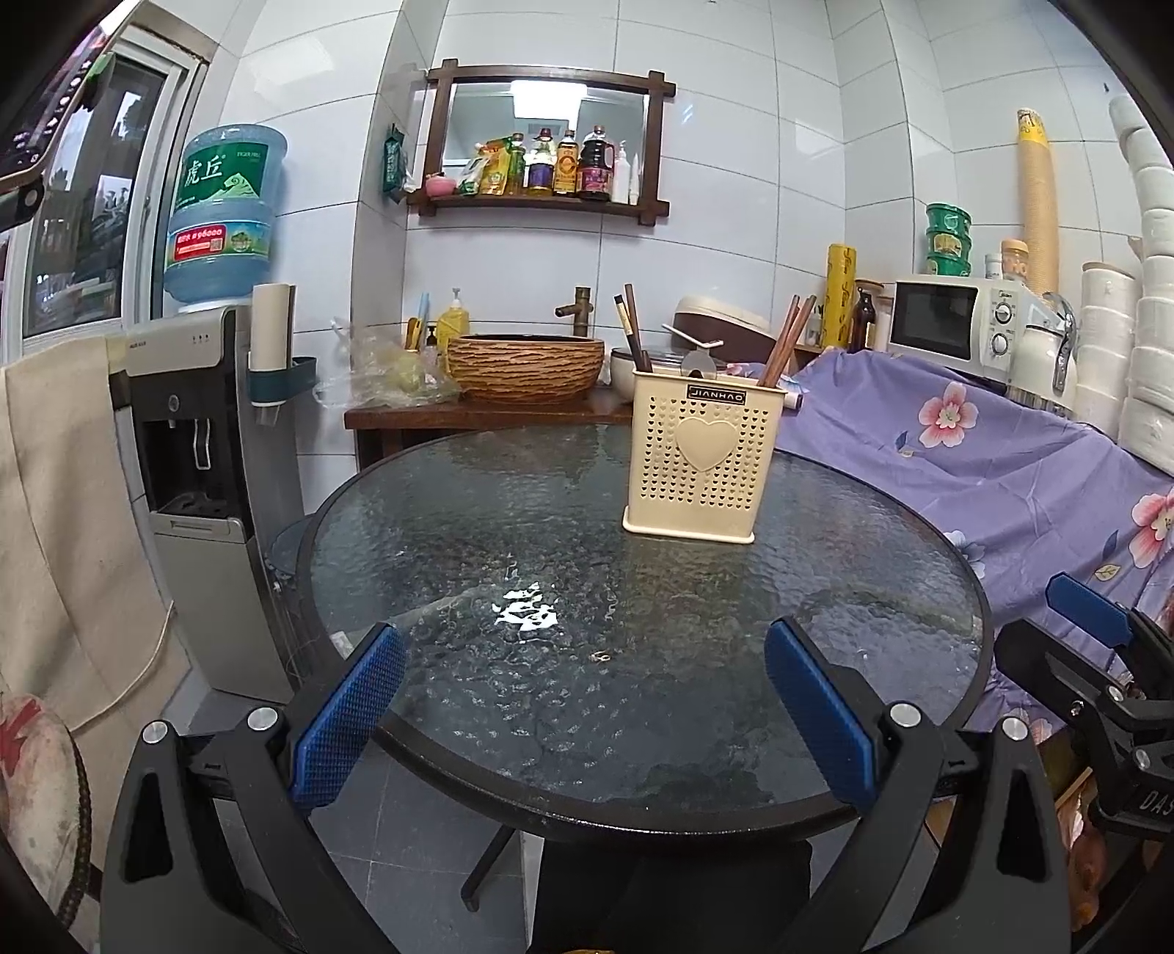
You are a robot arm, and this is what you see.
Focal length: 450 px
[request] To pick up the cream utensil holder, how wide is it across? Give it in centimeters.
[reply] approximately 13.1 cm
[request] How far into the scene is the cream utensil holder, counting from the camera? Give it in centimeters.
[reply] approximately 40.8 cm
